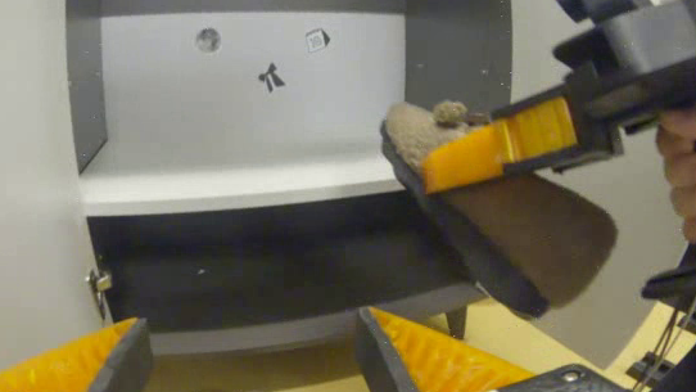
[request] Seen from the camera, which is farther off, point (10, 384) or point (177, 246)? Answer in a sentence.
[reply] Between point (10, 384) and point (177, 246), the more distant from the lens is point (177, 246).
[request] Tell me how far into the scene point (111, 391) sits, measured from the camera. Measure in millimeters. Answer in a sentence.
[reply] The range from the camera to point (111, 391) is 99 mm.
[request] Depth reading at point (120, 16) in millimeters? Answer in a sentence.
[reply] The distance from the camera to point (120, 16) comes out to 463 mm.
[request] Depth reading at point (37, 377) in millimeters? Answer in a sentence.
[reply] In camera coordinates, point (37, 377) has a depth of 87 mm.
[request] What's the distance to point (317, 61) from the camera position in millimeters? Answer in a sentence.
[reply] Point (317, 61) lies at roughly 595 mm from the camera.
[request] I'd like to know the distance between point (177, 246) and point (9, 383). Measure in millimeters. Tell me briefly.
[reply] Straight-line distance, point (177, 246) to point (9, 383): 571 mm.
